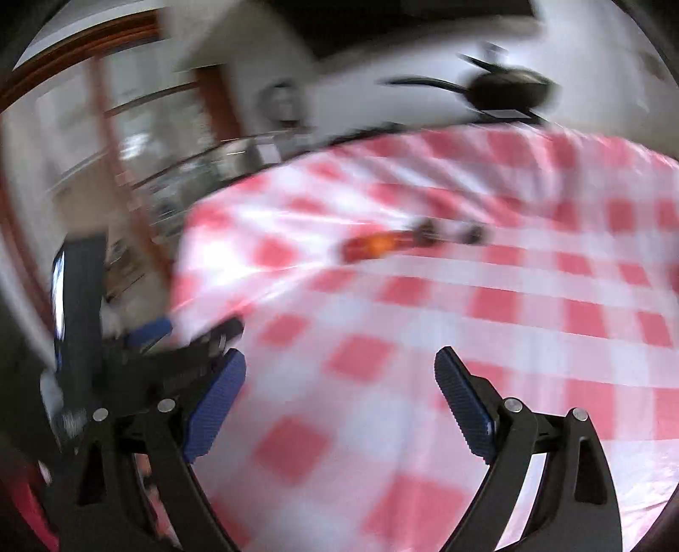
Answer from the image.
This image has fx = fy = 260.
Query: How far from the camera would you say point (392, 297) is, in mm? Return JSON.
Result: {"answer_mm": 323}
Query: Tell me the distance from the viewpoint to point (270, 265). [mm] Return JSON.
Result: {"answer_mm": 390}
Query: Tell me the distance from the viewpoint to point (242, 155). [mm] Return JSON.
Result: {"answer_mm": 1031}
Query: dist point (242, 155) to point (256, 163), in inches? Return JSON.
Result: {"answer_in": 4.0}
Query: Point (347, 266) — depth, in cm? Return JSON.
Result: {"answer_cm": 41.6}
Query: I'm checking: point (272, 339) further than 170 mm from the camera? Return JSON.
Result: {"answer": true}
